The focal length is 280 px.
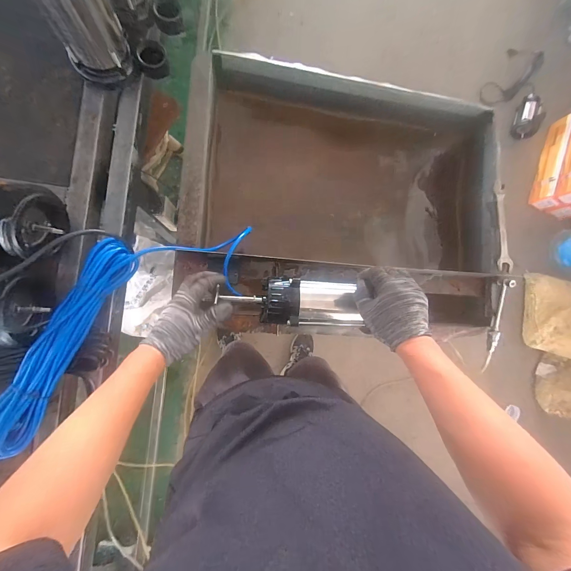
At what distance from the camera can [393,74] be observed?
5.588ft

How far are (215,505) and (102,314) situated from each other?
1.334 ft

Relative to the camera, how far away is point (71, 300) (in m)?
0.46

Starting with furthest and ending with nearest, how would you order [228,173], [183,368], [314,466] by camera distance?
[183,368] → [228,173] → [314,466]

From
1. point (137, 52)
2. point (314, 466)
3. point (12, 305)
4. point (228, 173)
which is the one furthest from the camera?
point (228, 173)

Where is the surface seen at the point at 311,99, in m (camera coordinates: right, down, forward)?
(0.070, -0.495, 0.747)

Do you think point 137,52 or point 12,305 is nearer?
point 12,305

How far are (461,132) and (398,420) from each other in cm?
120.1

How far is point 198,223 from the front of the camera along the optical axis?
0.59m

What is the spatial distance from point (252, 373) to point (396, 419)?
1.08 metres

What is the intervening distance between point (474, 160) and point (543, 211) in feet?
4.18

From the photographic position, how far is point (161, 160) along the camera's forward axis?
1064 mm

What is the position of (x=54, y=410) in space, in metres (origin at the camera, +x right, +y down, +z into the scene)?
(-0.419, 0.226, 0.510)

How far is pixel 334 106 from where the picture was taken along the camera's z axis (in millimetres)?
750

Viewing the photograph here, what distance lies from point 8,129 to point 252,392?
26.19 inches

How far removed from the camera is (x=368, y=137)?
77.2cm

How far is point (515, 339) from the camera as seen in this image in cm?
157.0

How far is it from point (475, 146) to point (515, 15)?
1.53 m

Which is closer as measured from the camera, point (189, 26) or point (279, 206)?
point (279, 206)

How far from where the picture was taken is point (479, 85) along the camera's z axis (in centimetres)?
156.4

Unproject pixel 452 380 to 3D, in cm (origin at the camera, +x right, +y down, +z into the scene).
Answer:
(22.2, 12.6, 37.3)

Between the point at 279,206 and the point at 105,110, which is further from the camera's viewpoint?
the point at 279,206

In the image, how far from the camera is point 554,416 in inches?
58.63
